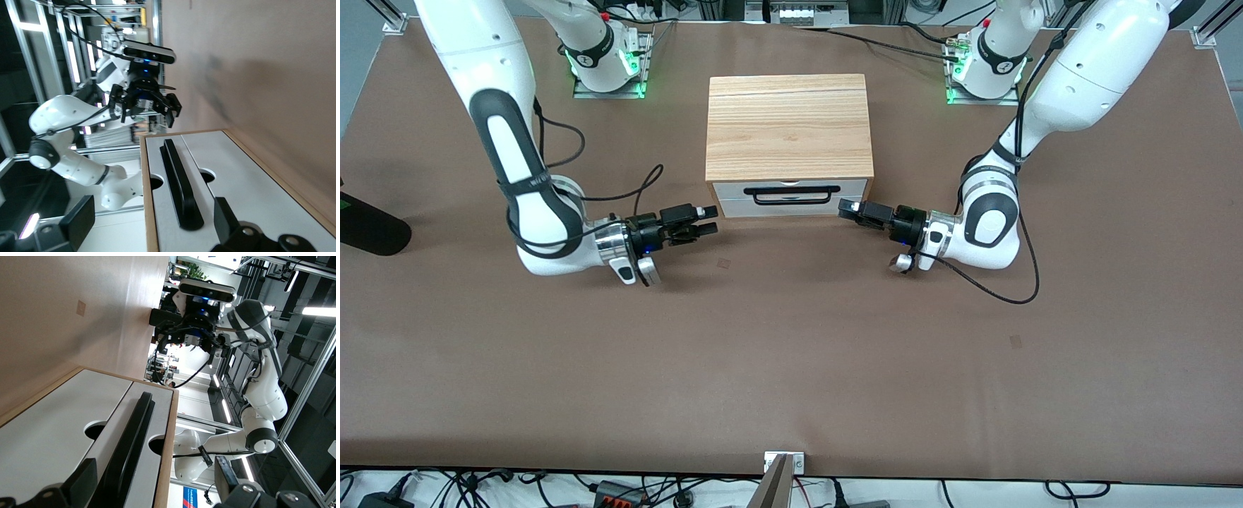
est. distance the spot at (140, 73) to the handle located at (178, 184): 273 millimetres
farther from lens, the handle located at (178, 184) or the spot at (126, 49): The spot at (126, 49)
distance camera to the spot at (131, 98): 436 millimetres
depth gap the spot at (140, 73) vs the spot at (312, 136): 197 millimetres
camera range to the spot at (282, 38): 274 millimetres
